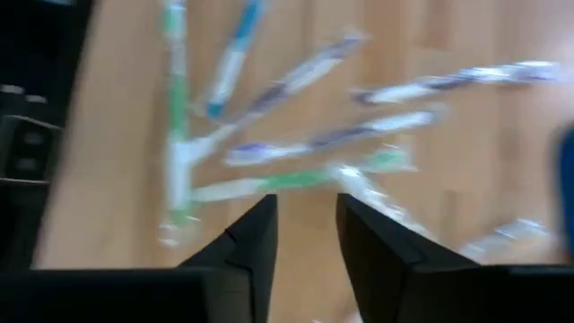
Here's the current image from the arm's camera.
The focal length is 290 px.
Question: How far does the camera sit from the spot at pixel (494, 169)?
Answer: The depth is 25.7 cm.

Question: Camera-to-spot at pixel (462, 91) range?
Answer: Roughly 26.5 cm.

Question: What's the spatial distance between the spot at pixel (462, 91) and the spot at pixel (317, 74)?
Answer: They're about 13.5 cm apart.

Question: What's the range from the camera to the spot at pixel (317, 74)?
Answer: Roughly 25.5 cm.

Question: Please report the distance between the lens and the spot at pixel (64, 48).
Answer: I'd say 24.0 cm.

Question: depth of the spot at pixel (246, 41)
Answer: About 25.4 cm.

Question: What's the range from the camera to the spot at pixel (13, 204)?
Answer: It's about 21.3 cm away.

